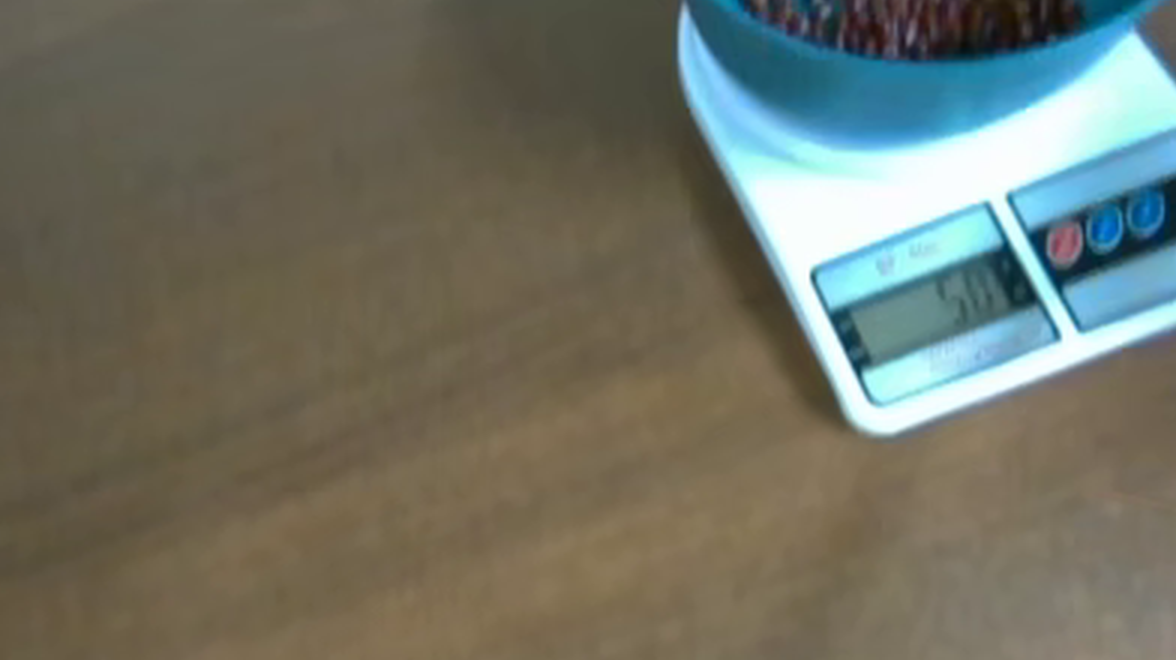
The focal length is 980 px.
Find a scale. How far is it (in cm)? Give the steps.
Pixel: (988, 250)
Endpoints: (758, 236), (1170, 79)
Apparent size = sqrt((1170 - 758)**2 + (236 - 79)**2) = 441 px
True size ~ 15.4 cm
Depth = focal length * true size / apparent size = 980 * 15.4 / 441 = 34.2 cm
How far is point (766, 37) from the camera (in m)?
0.282
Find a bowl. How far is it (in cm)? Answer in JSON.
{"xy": [874, 100], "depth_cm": 28.9}
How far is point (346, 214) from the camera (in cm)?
40.9
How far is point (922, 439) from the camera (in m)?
0.336
